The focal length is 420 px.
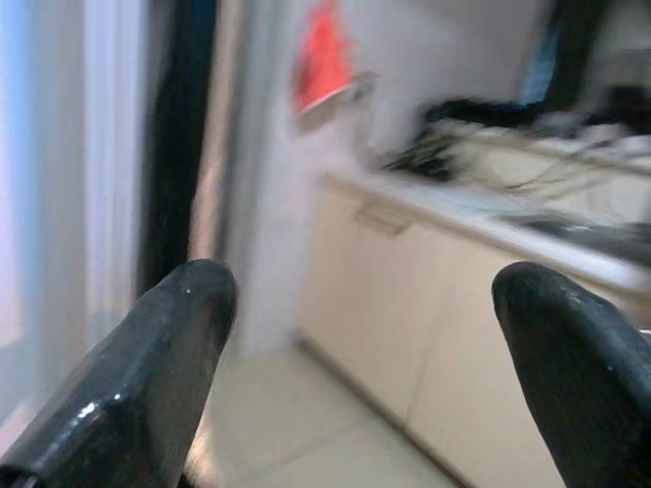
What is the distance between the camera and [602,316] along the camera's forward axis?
71 mm

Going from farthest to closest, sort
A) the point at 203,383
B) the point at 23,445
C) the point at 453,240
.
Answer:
1. the point at 453,240
2. the point at 203,383
3. the point at 23,445

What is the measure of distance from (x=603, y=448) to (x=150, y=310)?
0.077m

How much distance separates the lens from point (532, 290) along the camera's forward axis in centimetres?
8.6

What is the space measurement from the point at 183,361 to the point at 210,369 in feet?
0.047

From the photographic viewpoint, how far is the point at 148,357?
6.3 centimetres

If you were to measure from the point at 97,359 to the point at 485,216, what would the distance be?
3.070ft

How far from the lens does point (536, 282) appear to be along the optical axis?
3.42 inches

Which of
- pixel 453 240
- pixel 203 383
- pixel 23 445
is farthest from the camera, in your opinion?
pixel 453 240

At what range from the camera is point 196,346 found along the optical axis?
7.4cm

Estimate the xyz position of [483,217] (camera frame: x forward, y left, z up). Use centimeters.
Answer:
(90.5, -34.3, 6.2)

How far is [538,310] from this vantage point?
0.082 metres

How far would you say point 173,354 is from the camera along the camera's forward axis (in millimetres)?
66

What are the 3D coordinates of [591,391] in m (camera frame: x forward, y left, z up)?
(0.067, -0.043, -0.024)

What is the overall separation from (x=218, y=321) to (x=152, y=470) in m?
0.028

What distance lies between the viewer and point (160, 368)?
6.3 centimetres

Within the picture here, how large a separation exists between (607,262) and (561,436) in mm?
921

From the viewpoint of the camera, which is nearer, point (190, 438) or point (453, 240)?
point (190, 438)

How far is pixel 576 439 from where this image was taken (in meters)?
0.071

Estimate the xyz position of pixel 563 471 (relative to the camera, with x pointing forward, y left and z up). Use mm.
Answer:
(74, -42, -40)

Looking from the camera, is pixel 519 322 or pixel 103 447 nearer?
pixel 103 447
